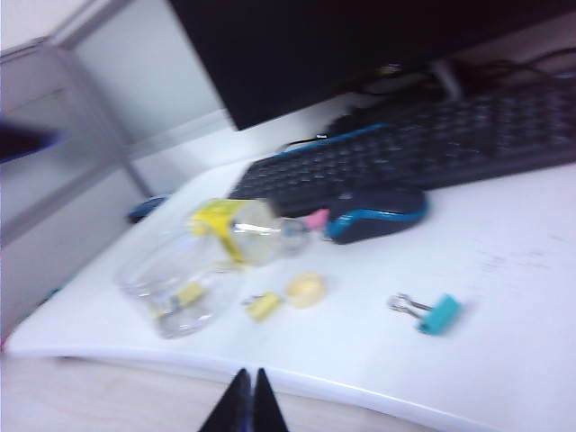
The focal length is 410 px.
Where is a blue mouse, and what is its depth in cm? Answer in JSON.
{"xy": [364, 213], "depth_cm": 35.3}
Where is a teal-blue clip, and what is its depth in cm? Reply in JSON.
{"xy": [438, 317], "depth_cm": 24.4}
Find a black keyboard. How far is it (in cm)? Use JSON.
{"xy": [508, 130], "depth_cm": 36.6}
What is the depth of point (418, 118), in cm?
47.2
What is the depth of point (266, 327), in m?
0.332
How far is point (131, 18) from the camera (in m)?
0.762
